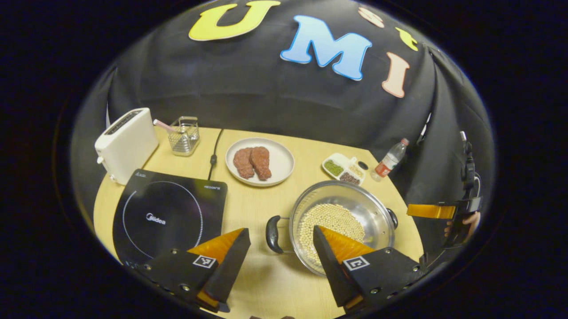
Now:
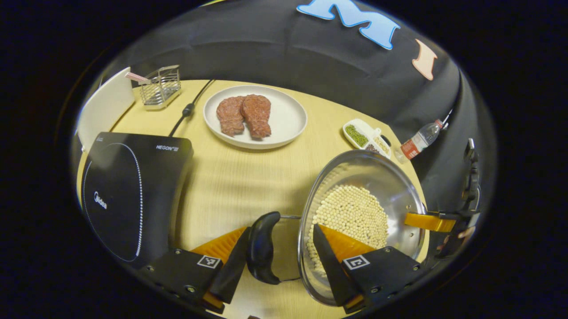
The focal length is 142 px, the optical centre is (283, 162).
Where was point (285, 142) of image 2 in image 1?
[281, 180]
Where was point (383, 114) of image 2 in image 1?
[360, 141]
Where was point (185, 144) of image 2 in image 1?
[223, 186]
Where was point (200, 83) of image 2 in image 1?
[213, 133]
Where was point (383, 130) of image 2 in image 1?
[359, 157]
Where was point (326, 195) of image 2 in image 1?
[309, 210]
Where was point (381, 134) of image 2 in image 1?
[358, 161]
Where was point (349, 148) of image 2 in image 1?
[327, 178]
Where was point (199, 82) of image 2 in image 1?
[212, 131]
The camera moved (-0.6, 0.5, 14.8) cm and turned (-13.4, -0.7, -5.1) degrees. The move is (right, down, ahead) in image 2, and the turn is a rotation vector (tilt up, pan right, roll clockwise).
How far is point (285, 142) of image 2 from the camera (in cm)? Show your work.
Same point in image 1: (281, 180)
Lens distortion: small
Without the rotation = (281, 180) rotated by (13.4, 0.7, 5.1) degrees = (283, 147)
Shift in y = 147 - 142 = 5 px, too small to triangulate
Estimated depth ≈ 22.9 cm
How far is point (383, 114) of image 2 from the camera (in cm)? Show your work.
Same point in image 1: (360, 141)
Lens distortion: too large to triangulate
Estimated depth ≈ 53.5 cm
